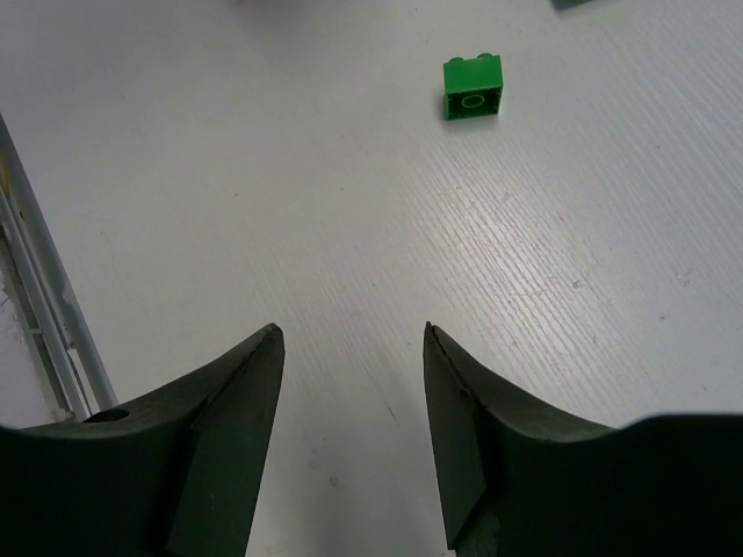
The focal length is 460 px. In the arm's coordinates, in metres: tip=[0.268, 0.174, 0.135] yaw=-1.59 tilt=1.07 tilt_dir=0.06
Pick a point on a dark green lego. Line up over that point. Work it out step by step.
Dark green lego: at (473, 81)
Spot straight below the gripper: (394, 350)
Error right in the image ≈ 0.048 m
Error up in the image ≈ 0.146 m
Image right, in the arm's axes = (cos(yaw), sin(yaw)) = (cos(-1.59), sin(-1.59)) = (-0.019, -1.000)
Image up, in the arm's axes = (-sin(yaw), cos(yaw)) = (1.000, -0.019)
Move = error right × image right + error up × image up = 0.048 × (-0.019, -1.000) + 0.146 × (1.000, -0.019) = (0.145, -0.051) m
New position = tip + move = (0.268, 0.174) + (0.145, -0.051) = (0.413, 0.123) m
Length of the move = √(0.145² + (-0.051)²) = 0.154 m
Lined up already (within 0.02 m)? 0.154 ≥ 0.02, so no
